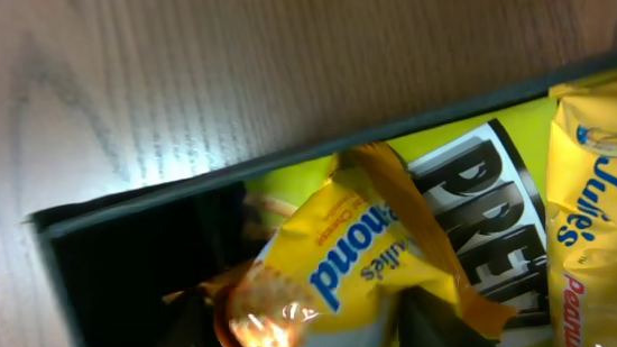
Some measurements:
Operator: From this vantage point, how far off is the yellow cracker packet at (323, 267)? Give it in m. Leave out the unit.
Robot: 0.081
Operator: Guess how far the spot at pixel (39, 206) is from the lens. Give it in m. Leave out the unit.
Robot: 0.173
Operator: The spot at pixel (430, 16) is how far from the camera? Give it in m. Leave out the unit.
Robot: 0.131
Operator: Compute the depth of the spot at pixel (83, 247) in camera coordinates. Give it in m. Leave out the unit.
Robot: 0.081
